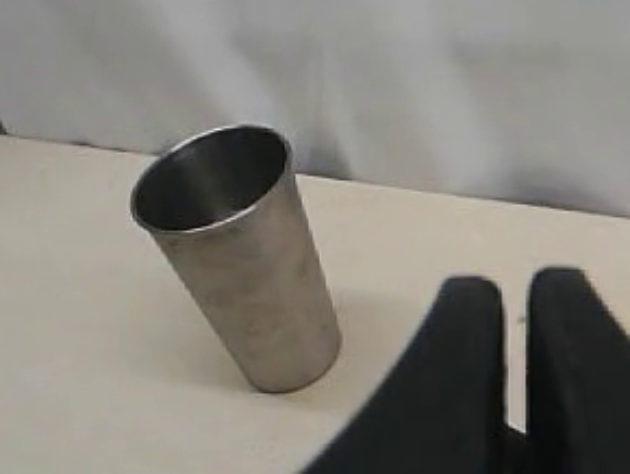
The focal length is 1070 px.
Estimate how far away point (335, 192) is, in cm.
80.5
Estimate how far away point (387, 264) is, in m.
0.728
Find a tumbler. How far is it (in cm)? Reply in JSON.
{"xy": [233, 255], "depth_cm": 57.3}
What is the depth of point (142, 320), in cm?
73.0
